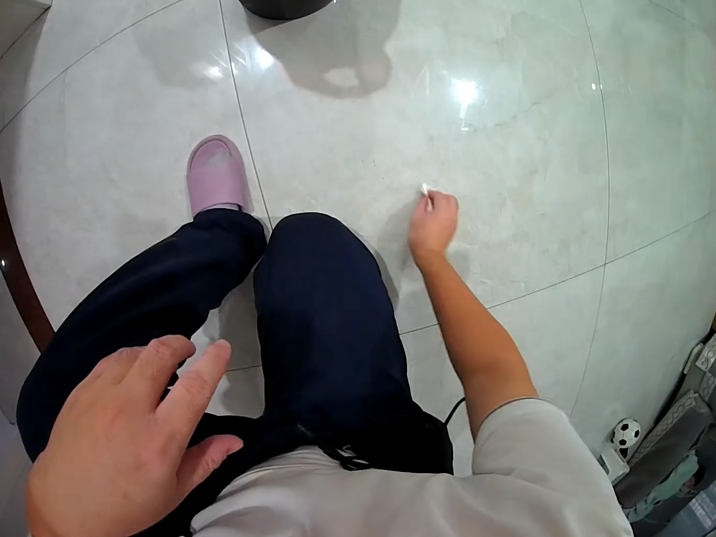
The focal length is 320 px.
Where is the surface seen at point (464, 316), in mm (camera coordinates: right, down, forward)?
(144, 66, 418)

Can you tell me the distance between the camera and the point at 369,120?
0.52 meters

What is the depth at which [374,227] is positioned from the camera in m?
0.60

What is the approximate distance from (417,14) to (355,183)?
0.35 m

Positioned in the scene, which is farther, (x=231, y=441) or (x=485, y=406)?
(x=485, y=406)

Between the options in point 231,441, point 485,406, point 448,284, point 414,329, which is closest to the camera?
point 231,441

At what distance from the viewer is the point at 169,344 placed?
0.17 metres

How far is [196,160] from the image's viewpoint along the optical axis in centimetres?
49.2

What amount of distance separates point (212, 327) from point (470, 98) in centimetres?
70.3

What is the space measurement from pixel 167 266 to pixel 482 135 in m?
0.58

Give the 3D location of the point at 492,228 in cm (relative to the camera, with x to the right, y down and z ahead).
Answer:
(28.0, -8.2, 62.6)

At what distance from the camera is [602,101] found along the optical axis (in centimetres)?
52.1

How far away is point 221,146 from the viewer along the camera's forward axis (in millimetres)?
489

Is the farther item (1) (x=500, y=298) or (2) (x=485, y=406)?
(1) (x=500, y=298)

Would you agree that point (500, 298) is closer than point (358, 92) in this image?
No

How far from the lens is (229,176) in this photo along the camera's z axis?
49.8cm

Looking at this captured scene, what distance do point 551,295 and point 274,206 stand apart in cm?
68.2

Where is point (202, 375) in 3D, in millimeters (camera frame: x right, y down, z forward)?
(-86, 60, 158)

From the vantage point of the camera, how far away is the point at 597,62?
479 millimetres

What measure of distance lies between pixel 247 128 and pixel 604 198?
82.3cm

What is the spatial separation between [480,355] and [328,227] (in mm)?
256

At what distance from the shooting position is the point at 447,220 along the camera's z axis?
0.51m

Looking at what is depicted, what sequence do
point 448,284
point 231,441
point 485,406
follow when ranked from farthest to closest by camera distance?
point 448,284 > point 485,406 > point 231,441
